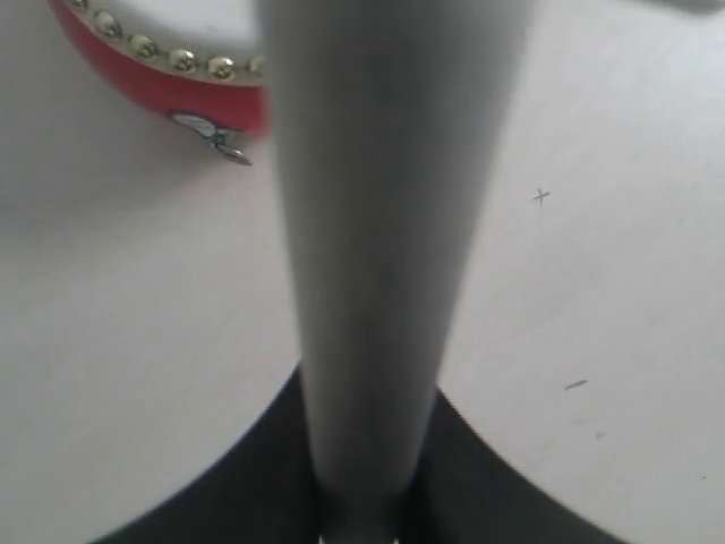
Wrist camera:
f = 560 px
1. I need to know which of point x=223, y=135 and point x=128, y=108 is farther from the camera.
Point x=128, y=108 is further.
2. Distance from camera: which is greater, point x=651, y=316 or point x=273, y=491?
Point x=651, y=316, it's more distant.
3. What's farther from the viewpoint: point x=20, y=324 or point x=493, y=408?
Point x=493, y=408, by depth.
